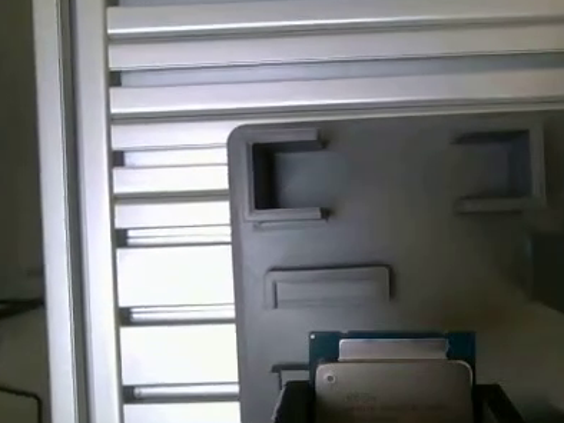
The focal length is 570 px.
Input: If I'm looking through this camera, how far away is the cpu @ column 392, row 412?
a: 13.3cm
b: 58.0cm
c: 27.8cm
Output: a
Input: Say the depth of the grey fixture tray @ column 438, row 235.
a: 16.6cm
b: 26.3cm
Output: b
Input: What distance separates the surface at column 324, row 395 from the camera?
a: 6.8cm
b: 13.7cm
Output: b
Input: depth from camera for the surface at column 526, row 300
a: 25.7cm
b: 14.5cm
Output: a
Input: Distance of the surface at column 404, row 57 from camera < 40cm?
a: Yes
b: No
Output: a
